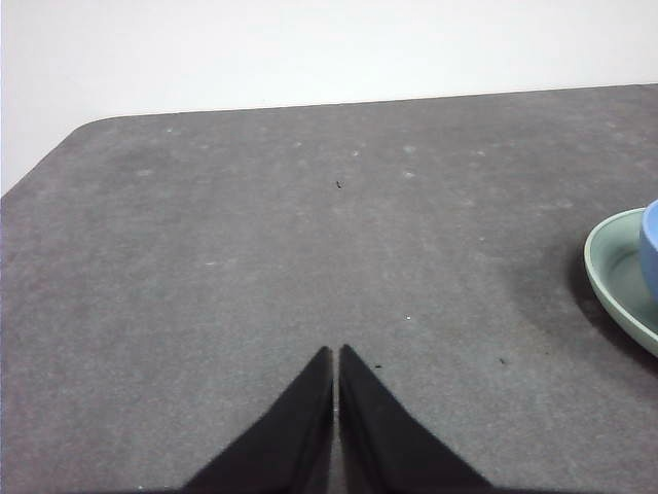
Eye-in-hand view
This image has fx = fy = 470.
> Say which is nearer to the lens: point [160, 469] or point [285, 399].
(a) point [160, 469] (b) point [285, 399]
(b) point [285, 399]
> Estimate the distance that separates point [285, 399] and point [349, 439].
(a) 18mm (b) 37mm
(a) 18mm
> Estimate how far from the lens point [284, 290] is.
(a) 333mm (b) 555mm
(a) 333mm
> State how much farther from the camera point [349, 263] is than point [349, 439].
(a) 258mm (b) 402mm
(a) 258mm
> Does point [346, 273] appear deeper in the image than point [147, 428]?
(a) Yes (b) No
(a) Yes
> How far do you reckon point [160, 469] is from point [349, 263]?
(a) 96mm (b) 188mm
(b) 188mm
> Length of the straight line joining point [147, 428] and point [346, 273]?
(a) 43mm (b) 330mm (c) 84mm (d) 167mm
(d) 167mm
